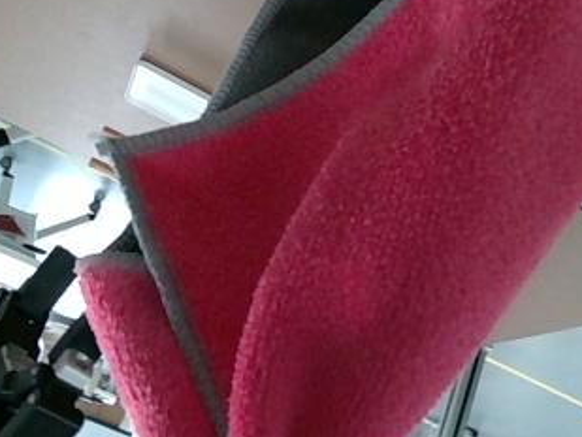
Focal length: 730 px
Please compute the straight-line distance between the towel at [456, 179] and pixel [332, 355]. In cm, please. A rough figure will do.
approx. 4 cm

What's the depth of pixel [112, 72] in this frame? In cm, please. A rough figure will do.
approx. 99 cm

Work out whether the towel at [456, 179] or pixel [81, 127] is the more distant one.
pixel [81, 127]

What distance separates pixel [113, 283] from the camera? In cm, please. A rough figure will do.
approx. 18 cm

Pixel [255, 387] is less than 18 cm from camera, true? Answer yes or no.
yes

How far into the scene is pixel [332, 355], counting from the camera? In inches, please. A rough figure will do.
approx. 6 in

